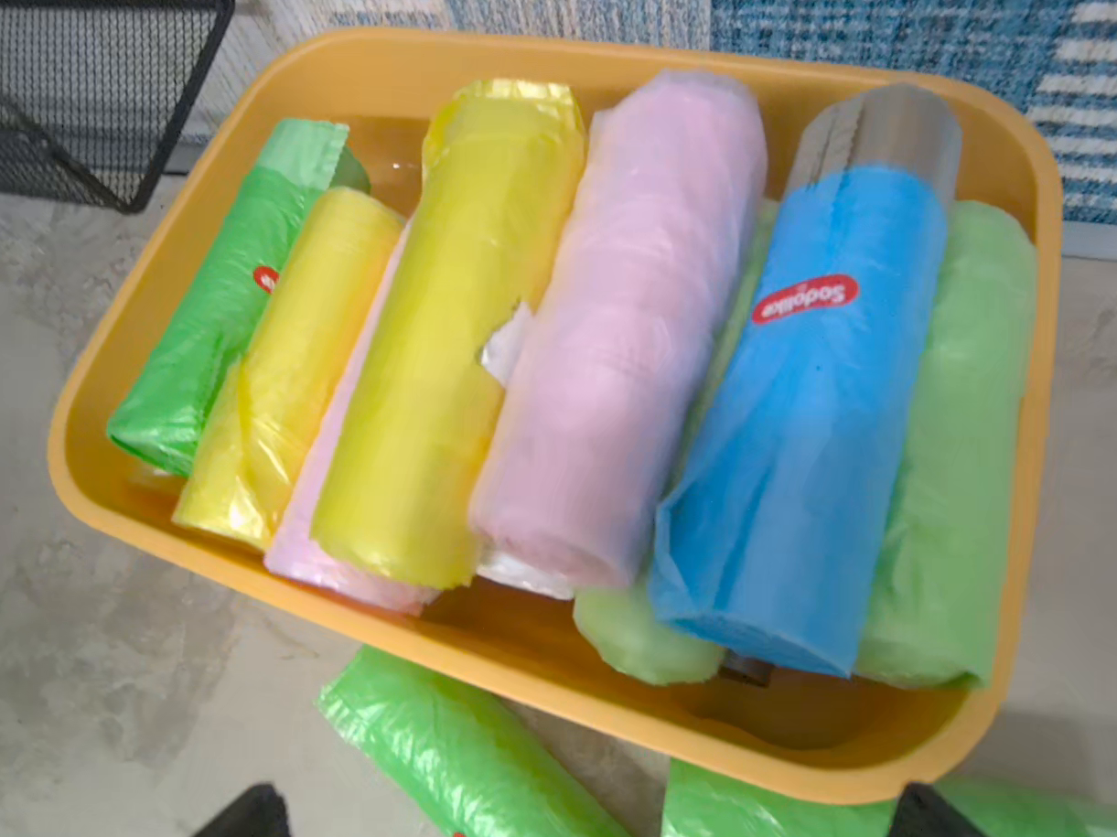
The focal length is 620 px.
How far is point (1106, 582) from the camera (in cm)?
23.8
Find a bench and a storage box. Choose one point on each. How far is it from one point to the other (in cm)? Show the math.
Bench: at (5, 698), depth ~ 29.8 cm
Storage box: at (381, 44), depth ~ 30.1 cm
Gap across the image ~ 34.8 cm
Depth gap = 30.1 - 29.8 = 0.3 cm
Total distance = sqrt(gap across the image**2 + depth gap**2) = sqrt(34.8**2 + 0.3**2) = 34.8 cm
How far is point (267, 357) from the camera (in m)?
0.224
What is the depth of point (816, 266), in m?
0.164
